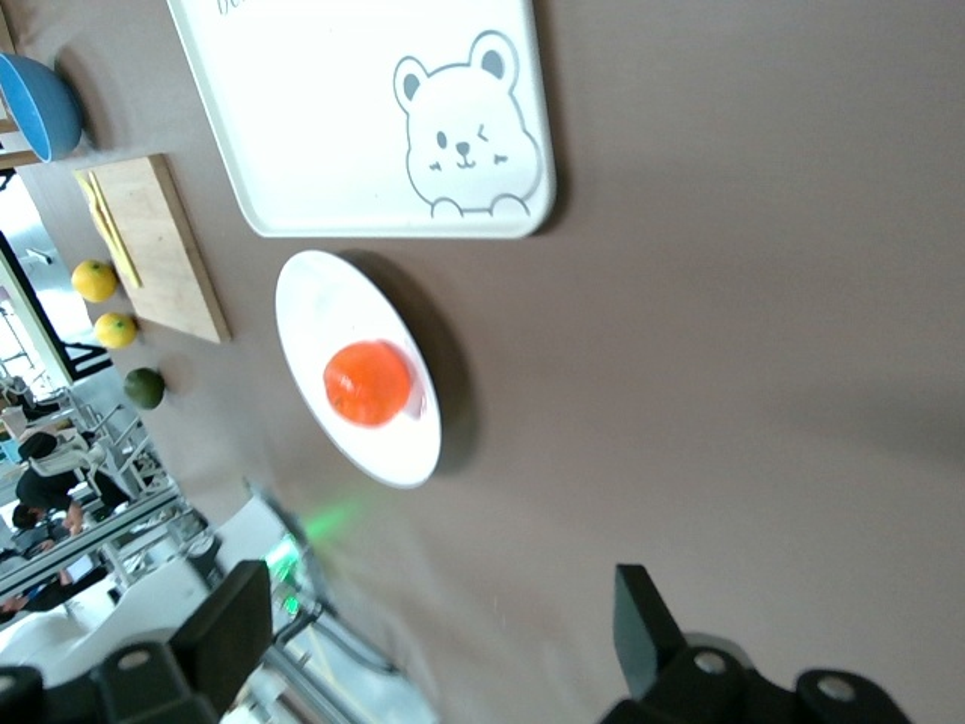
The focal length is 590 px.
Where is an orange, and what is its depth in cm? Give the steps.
Position in the image: (367, 377)
Edge pixels: (324, 383), (410, 383)
Span in the image = 410 - 324 = 86 px
Actual span ≈ 7.0 cm
Distance from the camera = focal length * actual span / span in the image = 590 * 7.0 / 86 = 48.0 cm
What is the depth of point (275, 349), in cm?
68.2
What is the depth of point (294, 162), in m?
0.49
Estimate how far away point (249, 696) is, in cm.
103.6
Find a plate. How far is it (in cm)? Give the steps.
Position in the image: (329, 308)
Edge pixels: (295, 255), (421, 482)
Span in the image = sqrt((421 - 295)^2 + (482 - 255)^2) = 260 px
Actual span ≈ 22.1 cm
Distance from the camera = focal length * actual span / span in the image = 590 * 22.1 / 260 = 50.1 cm
